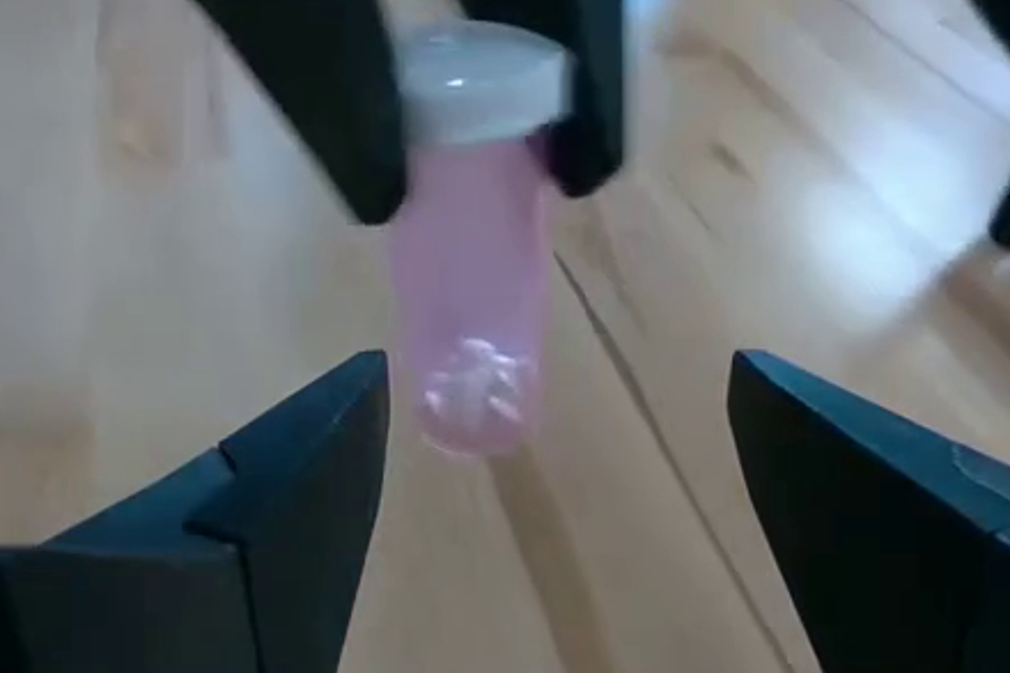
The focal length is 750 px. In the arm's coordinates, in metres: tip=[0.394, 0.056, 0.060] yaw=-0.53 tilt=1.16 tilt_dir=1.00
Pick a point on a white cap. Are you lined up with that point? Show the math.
White cap: at (485, 86)
Where the gripper would land, going straight down: (535, 596)
Offset right in the picture ≈ -0.017 m
Offset up in the picture ≈ 0.007 m
Picture right, in the arm's axes = (cos(yaw), sin(yaw)) = (cos(-0.53), sin(-0.53)) = (0.863, -0.506)
Picture up, in the arm's axes = (-sin(yaw), cos(yaw)) = (0.506, 0.863)
Move = offset right * picture right + offset up * picture up = -0.017 * (0.863, -0.506) + 0.007 * (0.506, 0.863) = (-0.011, 0.015) m
Target = tip + move = (0.394, 0.056) + (-0.011, 0.015) = (0.383, 0.071) m
Length of the move = sqrt((-0.011)^2 + 0.015^2) = 0.019 m
Lined up (within 0.02 m)? 0.019 < 0.02, so yes
